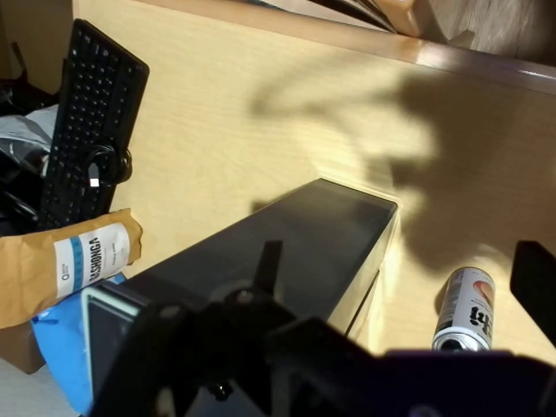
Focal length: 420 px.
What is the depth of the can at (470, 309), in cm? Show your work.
True size ≈ 5.6 cm
Opposite edges: (441, 308), (493, 311)
Size in the image = √((493 - 441)² + (311 - 308)²) = 52 px
Depth = focal length × true size / size in the image = 420 × 5.6 / 52 = 45.2 cm
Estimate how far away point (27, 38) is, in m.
0.873
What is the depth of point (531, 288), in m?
0.145
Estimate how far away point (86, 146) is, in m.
0.705
